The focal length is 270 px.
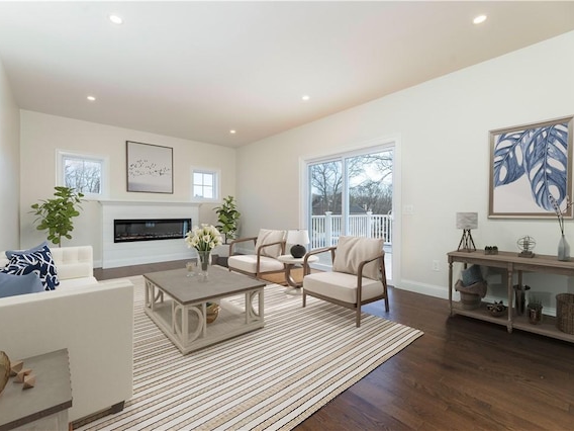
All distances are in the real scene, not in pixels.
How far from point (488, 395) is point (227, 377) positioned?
1.65 metres

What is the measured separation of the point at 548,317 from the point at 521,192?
1250mm

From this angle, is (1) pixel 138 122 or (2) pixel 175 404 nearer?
(2) pixel 175 404

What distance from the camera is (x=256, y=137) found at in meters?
6.25

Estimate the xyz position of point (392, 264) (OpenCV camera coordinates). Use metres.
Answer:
(1.55, 0.72, 4.03)

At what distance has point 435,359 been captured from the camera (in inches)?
83.1

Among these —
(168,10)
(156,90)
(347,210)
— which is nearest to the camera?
(168,10)

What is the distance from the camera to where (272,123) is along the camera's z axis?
17.4 ft

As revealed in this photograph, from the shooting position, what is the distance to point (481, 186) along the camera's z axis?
126 inches

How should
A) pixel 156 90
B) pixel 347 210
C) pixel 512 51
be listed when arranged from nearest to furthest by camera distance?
1. pixel 512 51
2. pixel 156 90
3. pixel 347 210

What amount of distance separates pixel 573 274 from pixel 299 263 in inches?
101

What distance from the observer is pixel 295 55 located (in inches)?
116

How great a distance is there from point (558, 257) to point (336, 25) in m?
2.93

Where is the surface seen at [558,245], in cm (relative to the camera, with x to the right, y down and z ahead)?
(257, 28, 263)

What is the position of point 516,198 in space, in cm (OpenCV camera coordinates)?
(246, -18, 297)

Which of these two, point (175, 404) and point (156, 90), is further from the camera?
point (156, 90)

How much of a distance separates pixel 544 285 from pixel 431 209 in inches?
52.4

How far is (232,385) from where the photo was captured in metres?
1.74

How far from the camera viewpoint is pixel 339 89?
382 centimetres

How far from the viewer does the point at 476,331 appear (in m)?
2.61

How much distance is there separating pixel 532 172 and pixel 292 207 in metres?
3.72

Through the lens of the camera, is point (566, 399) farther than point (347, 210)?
No

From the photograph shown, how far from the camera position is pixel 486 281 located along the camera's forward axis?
9.92ft
